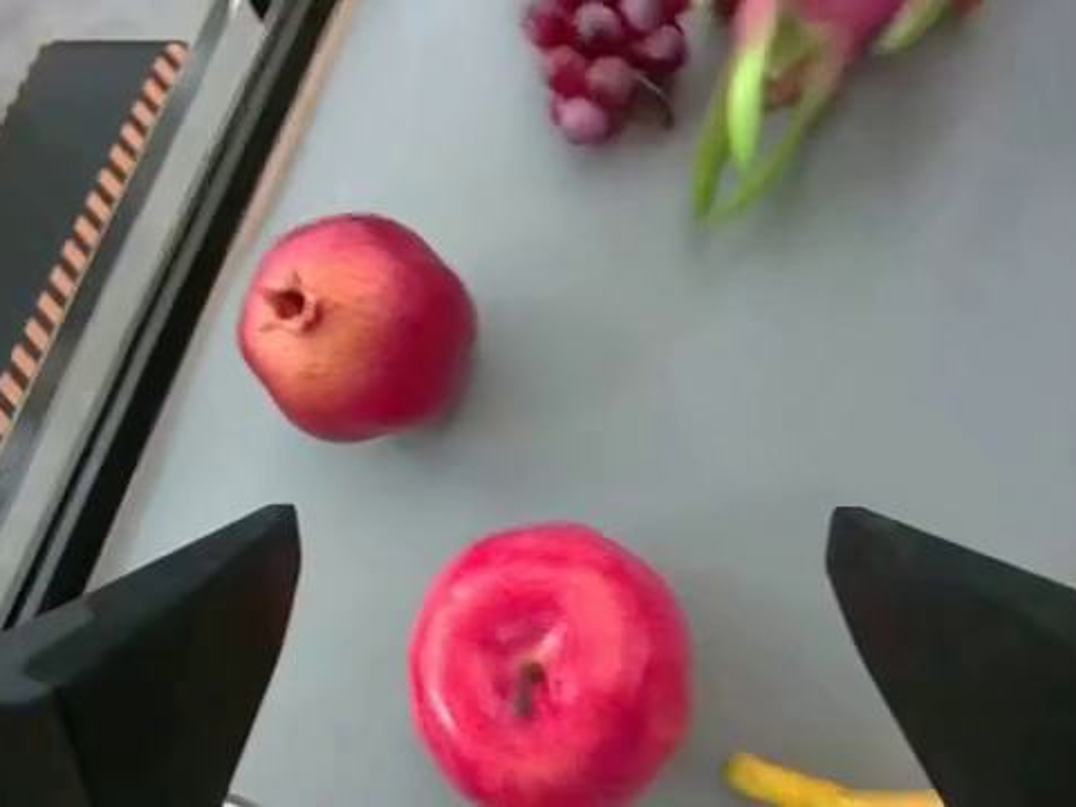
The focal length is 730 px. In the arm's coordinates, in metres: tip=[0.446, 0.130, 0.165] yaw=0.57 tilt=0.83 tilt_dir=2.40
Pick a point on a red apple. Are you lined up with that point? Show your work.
Red apple: at (548, 660)
Going straight down, the gripper lands at: (626, 617)
Offset right in the picture ~ -0.018 m
Offset up in the picture ~ -0.010 m
Picture right, in the arm's axes = (cos(yaw), sin(yaw)) = (cos(0.57), sin(0.57)) = (0.842, 0.540)
Picture up, in the arm's axes = (-sin(yaw), cos(yaw)) = (-0.540, 0.842)
Move = offset right * picture right + offset up * picture up = -0.018 * (0.842, 0.540) + (-0.010) * (-0.540, 0.842) = (-0.010, -0.018) m
New position = tip + move = (0.446, 0.130) + (-0.010, -0.018) = (0.436, 0.112) m
Length of the move = sqrt((-0.010)**2 + (-0.018)**2) = 0.021 m
Lined up (within 0.02 m)? 0.021 >= 0.02, so no
